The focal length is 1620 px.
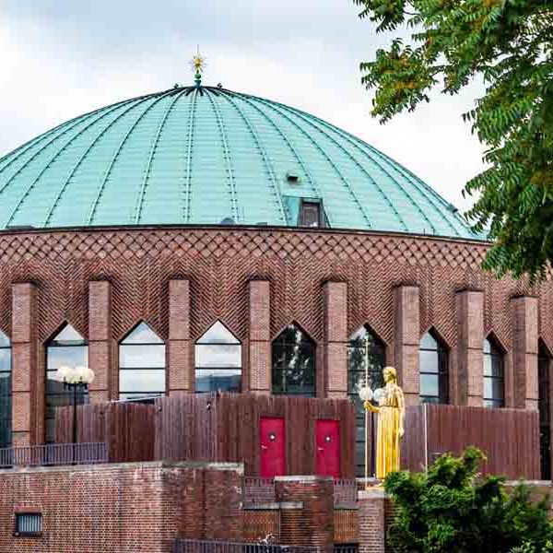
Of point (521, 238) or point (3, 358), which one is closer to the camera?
point (521, 238)

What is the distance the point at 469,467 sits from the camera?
34500mm

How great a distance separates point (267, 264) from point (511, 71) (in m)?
32.6

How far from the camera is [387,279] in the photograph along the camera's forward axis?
58.8m

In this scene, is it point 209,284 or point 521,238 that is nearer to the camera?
point 521,238

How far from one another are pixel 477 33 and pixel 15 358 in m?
35.8

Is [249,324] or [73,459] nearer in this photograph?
[73,459]

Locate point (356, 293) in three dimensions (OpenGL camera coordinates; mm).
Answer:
(2875, -615, -58375)

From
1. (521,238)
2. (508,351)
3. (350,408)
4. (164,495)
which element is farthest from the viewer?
(508,351)

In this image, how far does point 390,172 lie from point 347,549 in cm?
3110

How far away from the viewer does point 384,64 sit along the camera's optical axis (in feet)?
89.6

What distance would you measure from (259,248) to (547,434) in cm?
1424

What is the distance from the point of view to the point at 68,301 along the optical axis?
57.8m

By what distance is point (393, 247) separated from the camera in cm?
5881

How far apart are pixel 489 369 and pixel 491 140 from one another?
119 ft

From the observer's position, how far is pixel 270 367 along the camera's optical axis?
186 feet

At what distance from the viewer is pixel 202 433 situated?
46.4 meters

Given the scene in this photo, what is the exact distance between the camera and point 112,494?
42219mm

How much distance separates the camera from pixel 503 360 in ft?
201

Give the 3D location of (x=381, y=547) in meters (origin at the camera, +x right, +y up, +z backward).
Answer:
(2.21, -5.70, -34.12)

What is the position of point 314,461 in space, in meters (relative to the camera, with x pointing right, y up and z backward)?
(1.18, -5.68, -49.75)

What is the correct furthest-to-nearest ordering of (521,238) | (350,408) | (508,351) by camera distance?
(508,351) > (350,408) > (521,238)

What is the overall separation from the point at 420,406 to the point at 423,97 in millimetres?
22298
